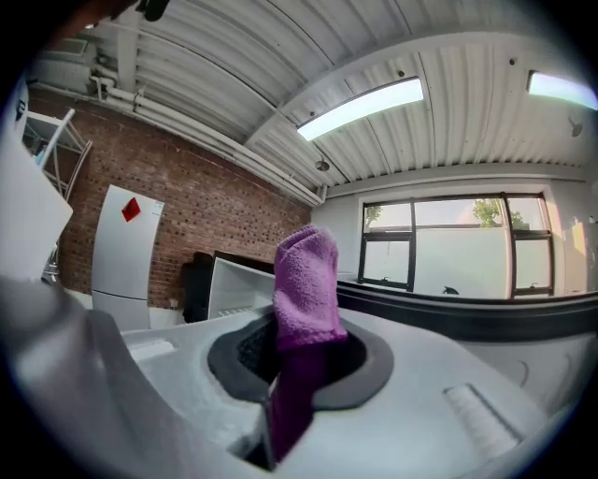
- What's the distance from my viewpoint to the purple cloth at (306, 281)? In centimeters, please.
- roughly 8.5 centimeters
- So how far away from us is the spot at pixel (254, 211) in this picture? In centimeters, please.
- roughly 212.1 centimeters
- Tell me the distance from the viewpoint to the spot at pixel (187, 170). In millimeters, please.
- roughly 1388 millimeters
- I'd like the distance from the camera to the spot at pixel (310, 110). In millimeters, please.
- roughly 1229 millimeters
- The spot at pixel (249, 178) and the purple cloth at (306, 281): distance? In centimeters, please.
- roughly 232.0 centimeters
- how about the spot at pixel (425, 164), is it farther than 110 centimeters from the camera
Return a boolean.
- true
